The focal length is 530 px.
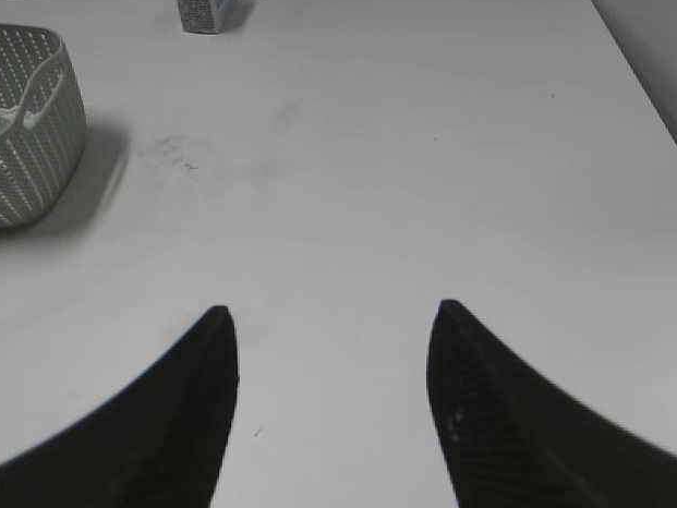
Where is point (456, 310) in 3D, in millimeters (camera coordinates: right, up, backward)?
(25, -12, -115)

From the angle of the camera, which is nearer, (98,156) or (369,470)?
(369,470)

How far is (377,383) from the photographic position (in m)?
0.326

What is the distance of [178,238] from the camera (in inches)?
15.61

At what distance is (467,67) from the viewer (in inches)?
19.76

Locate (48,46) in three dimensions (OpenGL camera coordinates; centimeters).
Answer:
(-23.0, 16.5, -42.4)

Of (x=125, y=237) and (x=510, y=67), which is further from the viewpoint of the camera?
(x=510, y=67)

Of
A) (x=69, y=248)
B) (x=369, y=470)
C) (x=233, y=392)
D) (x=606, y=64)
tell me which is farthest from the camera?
(x=606, y=64)

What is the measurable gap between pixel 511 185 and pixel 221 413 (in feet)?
1.160

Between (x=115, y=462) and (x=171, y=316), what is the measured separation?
0.304 metres

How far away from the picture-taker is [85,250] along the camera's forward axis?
394 mm

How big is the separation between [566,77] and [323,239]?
0.283 metres

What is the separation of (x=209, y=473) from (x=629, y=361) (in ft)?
0.994

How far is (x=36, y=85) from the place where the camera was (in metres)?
0.373

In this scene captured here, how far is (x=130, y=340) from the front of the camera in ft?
1.145

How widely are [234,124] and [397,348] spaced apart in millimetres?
251

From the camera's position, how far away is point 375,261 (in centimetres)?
37.8

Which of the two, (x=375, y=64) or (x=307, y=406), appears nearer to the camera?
(x=307, y=406)

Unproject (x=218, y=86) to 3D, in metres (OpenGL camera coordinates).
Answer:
(-0.113, 0.158, -0.500)

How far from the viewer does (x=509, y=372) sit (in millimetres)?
89

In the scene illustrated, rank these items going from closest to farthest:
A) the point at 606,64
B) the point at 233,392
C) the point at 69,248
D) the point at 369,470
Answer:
the point at 233,392, the point at 369,470, the point at 69,248, the point at 606,64

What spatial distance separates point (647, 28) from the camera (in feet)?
1.698

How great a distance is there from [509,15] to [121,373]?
495mm
